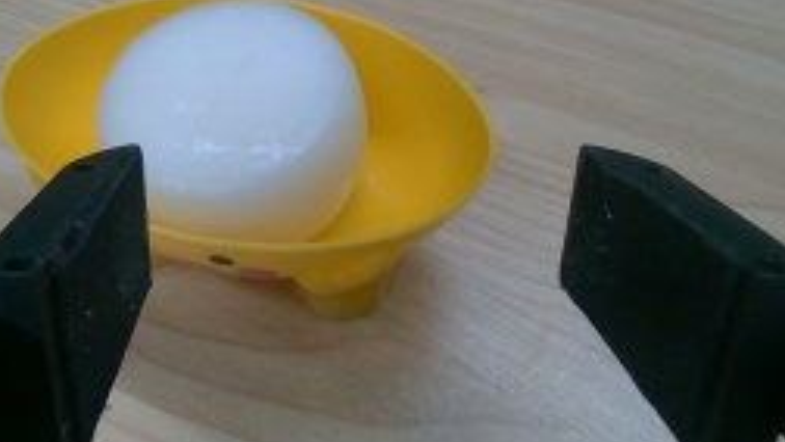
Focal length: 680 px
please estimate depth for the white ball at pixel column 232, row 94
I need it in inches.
The white ball at pixel column 232, row 94 has a depth from the camera of 6.3 inches.

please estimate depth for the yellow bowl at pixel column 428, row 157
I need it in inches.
The yellow bowl at pixel column 428, row 157 has a depth from the camera of 6.9 inches.

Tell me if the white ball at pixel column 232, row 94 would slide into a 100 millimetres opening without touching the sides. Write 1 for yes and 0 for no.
1

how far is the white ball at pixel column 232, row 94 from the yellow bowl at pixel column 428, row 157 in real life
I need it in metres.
The vector from the yellow bowl at pixel column 428, row 157 to the white ball at pixel column 232, row 94 has a length of 0.053 metres.

